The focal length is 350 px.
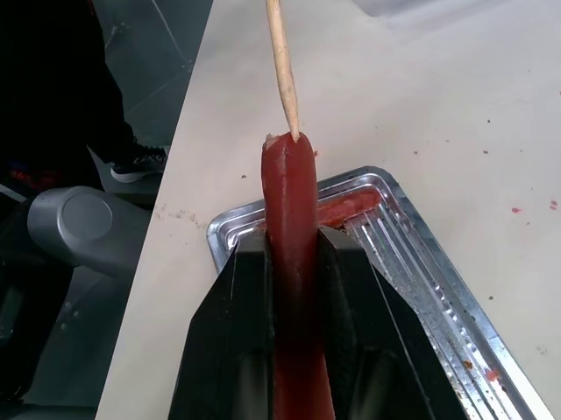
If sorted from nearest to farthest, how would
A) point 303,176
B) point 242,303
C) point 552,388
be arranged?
point 242,303
point 303,176
point 552,388

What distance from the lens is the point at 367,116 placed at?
0.940ft

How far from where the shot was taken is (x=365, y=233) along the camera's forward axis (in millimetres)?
224

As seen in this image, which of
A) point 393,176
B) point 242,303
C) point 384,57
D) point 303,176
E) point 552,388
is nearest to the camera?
point 242,303

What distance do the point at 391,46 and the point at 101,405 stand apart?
36.3 centimetres

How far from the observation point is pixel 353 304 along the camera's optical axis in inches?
2.48

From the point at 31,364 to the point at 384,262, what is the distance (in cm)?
34.3

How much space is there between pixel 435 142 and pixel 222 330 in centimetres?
25.7

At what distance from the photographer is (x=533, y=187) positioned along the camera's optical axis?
9.47 inches

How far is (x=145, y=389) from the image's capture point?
0.186m

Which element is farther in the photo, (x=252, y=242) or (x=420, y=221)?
(x=420, y=221)

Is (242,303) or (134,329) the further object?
(134,329)

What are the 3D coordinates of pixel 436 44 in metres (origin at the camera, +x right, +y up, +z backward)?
(0.154, 0.158, -0.329)

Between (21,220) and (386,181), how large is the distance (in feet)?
1.226

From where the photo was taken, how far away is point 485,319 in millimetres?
188

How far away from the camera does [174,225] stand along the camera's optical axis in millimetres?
240

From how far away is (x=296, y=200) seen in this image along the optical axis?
3.45 inches

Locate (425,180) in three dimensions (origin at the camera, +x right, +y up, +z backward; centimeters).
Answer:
(10.9, 2.0, -25.1)

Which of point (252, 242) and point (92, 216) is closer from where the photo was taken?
point (252, 242)

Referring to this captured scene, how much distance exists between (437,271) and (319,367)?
14.9cm

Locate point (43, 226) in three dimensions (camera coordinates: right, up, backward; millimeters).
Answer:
(-244, -19, -362)

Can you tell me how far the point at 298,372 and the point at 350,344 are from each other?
0.028 metres

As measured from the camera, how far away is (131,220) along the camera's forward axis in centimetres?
42.2
